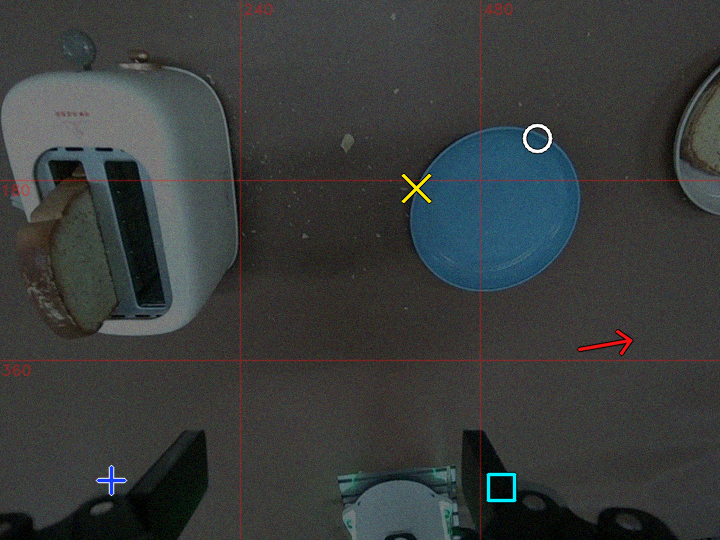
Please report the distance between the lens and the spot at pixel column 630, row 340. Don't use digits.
sixty-one centimetres
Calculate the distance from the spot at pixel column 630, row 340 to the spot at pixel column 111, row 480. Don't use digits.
eighty-three centimetres
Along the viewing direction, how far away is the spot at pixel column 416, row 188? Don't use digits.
forty-nine centimetres
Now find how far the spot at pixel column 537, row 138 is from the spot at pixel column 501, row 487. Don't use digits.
forty-four centimetres
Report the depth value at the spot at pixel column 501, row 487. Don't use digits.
eleven centimetres
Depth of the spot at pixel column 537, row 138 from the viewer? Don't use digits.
forty-seven centimetres
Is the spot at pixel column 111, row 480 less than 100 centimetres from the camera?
yes
